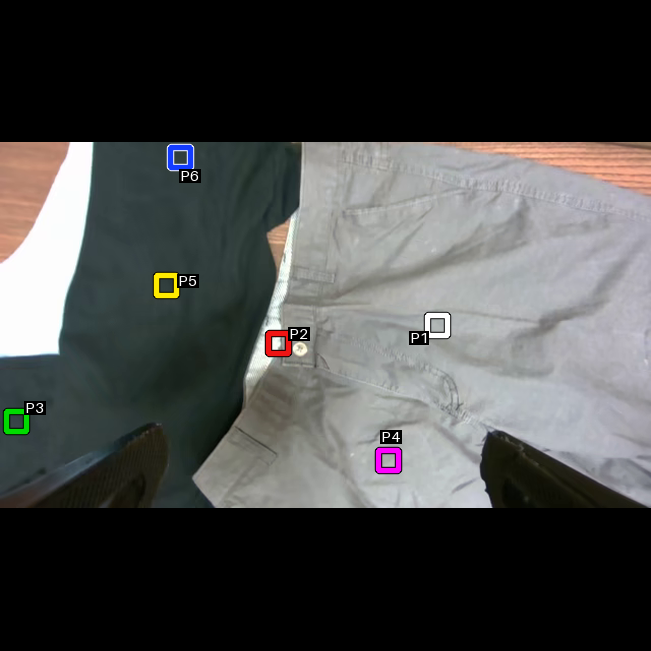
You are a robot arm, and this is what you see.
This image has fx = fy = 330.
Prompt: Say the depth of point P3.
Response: 33.9 centimetres

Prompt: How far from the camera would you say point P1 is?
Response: 37.5 centimetres

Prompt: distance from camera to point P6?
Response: 34.6 centimetres

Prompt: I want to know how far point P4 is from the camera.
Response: 37.3 centimetres

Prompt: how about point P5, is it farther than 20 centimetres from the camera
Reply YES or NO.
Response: YES

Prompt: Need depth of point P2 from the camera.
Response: 37.1 centimetres

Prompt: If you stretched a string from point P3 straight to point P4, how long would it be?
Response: 39.5 centimetres

